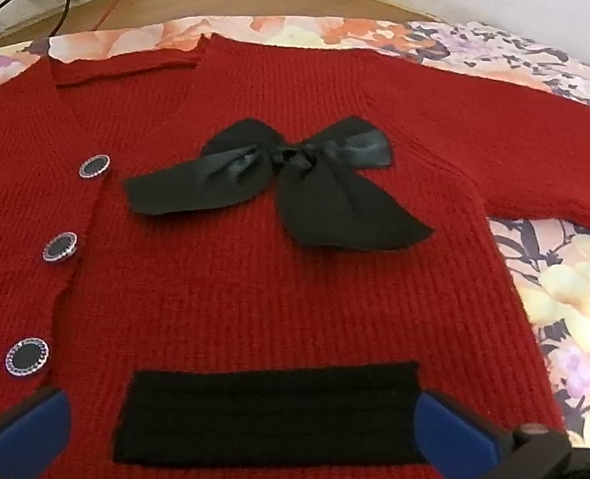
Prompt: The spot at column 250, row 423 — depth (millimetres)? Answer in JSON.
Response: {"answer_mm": 190}

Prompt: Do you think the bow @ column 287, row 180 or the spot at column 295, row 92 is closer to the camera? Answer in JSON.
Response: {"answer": "bow @ column 287, row 180"}

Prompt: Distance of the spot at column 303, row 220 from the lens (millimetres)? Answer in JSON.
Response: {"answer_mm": 274}

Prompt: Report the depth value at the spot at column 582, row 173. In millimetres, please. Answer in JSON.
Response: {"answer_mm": 307}

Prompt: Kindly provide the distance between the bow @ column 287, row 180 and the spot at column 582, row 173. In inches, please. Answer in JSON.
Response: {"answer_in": 7.3}

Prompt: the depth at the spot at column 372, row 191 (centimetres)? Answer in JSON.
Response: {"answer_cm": 28.8}

